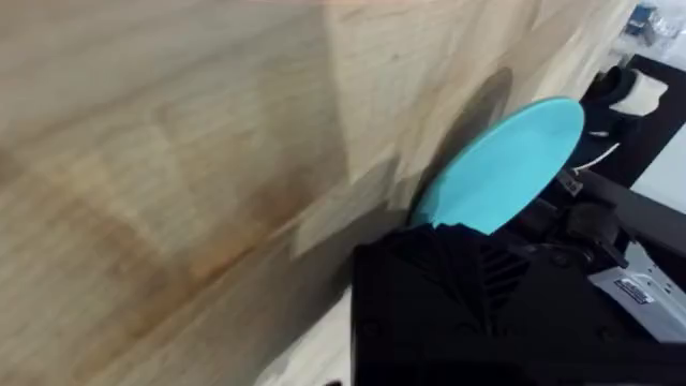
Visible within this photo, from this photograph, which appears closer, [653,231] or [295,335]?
[295,335]

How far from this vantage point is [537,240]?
0.511 metres

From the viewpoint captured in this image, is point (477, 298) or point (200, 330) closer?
point (200, 330)

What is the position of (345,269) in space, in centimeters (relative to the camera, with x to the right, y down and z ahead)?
(0.2, 3.0, 16.1)

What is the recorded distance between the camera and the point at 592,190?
6.513 feet

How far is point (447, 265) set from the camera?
155 mm

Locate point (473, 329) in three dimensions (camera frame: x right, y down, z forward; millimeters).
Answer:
(43, 43, 127)

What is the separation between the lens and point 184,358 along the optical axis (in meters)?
0.096

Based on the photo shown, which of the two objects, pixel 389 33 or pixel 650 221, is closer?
pixel 389 33

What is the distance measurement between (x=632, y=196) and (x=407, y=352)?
235.4cm

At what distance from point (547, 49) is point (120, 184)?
28.5 cm

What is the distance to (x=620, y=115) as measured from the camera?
1373mm

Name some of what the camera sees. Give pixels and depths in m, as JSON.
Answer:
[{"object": "plate", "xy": [502, 162], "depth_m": 0.199}]

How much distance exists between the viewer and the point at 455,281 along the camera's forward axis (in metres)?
0.146

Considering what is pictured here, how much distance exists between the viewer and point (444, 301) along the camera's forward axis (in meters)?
0.137

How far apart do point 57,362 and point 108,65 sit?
0.165ft

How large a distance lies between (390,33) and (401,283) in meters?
0.088

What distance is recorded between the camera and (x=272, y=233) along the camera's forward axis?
3.88 inches
